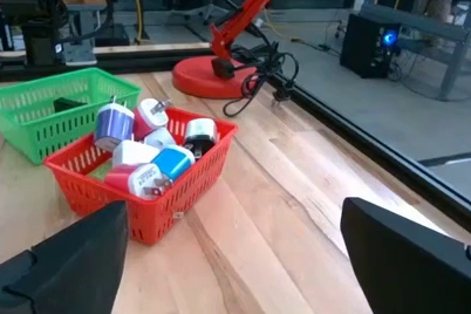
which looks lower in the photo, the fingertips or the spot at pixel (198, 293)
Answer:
the spot at pixel (198, 293)
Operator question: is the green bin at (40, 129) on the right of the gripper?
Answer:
no
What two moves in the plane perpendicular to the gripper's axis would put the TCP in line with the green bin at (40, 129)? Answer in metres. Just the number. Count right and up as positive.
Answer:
[-0.182, -0.053]
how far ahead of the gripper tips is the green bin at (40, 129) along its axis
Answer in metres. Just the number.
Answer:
0.272
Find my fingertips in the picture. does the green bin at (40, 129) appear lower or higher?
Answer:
higher
